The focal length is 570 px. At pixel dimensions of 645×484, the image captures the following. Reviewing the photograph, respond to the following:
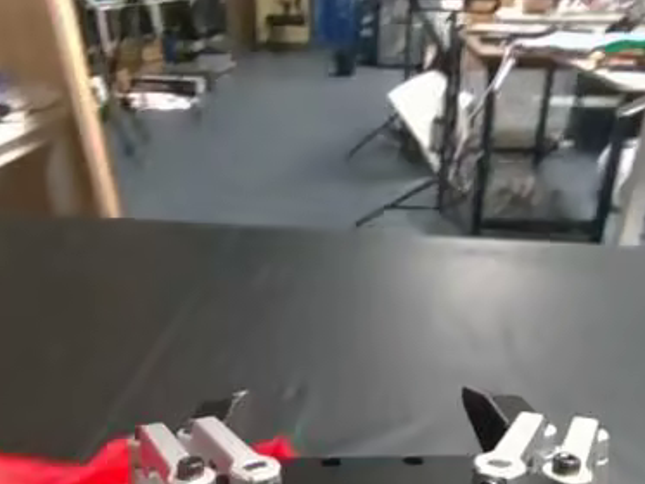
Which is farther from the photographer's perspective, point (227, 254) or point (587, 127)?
point (587, 127)

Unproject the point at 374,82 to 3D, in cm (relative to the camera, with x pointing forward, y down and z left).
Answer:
(529.4, -146.2, -47.9)

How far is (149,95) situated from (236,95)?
2.372ft

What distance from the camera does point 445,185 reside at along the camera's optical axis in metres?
2.35

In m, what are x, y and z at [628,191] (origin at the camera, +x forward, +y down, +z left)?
(1.531, -0.138, -0.831)

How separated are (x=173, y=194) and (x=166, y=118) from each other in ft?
4.90

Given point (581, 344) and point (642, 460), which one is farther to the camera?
point (581, 344)

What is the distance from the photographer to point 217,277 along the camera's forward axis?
0.53 m

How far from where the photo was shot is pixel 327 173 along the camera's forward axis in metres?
3.18

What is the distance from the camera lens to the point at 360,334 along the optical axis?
17.40 inches

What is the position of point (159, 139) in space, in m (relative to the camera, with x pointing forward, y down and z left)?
(3.815, -0.676, 1.071)

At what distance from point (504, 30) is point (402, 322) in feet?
7.67

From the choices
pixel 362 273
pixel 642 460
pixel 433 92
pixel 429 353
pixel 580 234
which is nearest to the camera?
pixel 642 460

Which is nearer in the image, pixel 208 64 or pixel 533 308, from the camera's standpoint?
pixel 533 308

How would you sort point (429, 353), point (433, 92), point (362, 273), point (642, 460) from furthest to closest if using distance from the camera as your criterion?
point (433, 92) > point (362, 273) > point (429, 353) > point (642, 460)

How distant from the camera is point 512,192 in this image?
2810mm

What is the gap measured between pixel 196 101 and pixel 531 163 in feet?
8.69

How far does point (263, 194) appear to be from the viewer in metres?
2.91

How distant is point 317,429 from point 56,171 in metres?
1.10

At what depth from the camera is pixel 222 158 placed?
3470 millimetres

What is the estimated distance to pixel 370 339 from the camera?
435 millimetres

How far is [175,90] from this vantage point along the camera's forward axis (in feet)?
15.93

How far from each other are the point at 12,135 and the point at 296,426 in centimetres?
94.3
